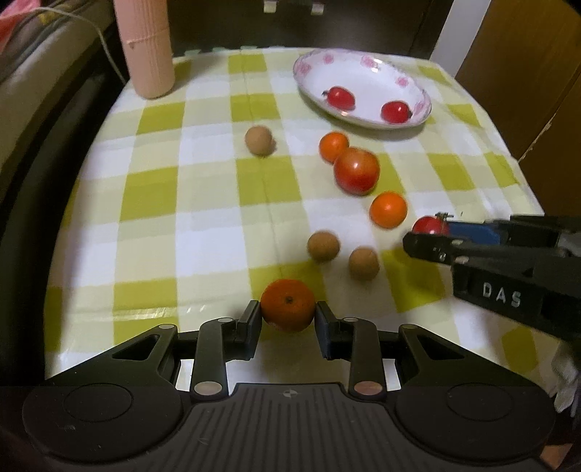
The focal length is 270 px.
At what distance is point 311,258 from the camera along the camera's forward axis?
216 millimetres

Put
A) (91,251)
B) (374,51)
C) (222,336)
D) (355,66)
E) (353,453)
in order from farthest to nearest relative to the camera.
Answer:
1. (374,51)
2. (355,66)
3. (91,251)
4. (222,336)
5. (353,453)

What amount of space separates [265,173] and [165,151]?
0.108 metres

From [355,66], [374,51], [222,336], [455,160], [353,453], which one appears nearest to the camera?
[353,453]

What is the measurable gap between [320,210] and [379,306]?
0.097 m

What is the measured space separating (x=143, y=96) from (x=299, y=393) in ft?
1.198

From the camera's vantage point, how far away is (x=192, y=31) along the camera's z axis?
30.9 cm

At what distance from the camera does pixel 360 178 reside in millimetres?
223

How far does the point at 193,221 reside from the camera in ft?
0.712

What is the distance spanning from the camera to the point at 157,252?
0.200 metres

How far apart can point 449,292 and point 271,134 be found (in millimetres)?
225

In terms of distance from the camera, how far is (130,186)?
223 millimetres

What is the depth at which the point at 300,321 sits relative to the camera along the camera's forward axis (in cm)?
14.1

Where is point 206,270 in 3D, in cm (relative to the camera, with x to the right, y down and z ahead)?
(-6.3, 1.9, 20.0)

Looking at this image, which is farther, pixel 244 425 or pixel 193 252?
pixel 193 252

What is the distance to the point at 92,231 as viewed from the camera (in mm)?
198

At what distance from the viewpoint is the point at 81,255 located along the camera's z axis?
0.186 metres

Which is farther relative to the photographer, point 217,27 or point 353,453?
point 217,27

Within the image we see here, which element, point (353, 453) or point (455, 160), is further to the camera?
point (455, 160)

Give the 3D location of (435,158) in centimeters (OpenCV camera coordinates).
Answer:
(18.0, -10.8, 28.8)

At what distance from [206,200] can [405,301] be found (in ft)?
0.622

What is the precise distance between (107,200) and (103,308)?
0.104m

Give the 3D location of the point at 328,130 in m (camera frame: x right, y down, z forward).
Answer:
(0.044, -0.130, 0.285)
